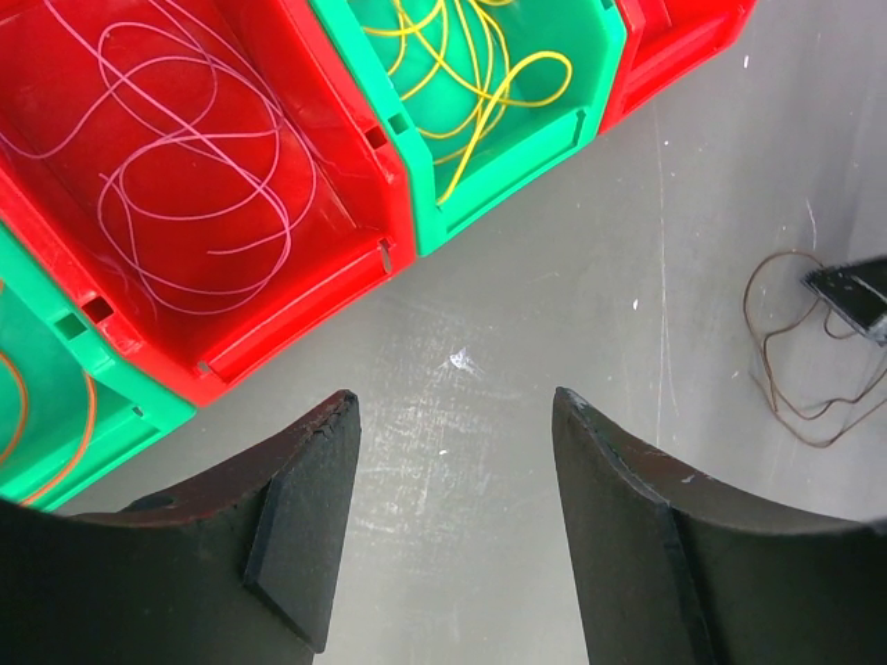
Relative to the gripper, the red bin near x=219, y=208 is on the left.
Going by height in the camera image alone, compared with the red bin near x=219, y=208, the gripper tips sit lower.
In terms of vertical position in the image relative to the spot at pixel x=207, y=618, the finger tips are further up.
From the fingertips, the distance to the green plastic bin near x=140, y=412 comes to 13.2 cm.
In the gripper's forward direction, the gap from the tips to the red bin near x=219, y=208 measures 12.3 cm.
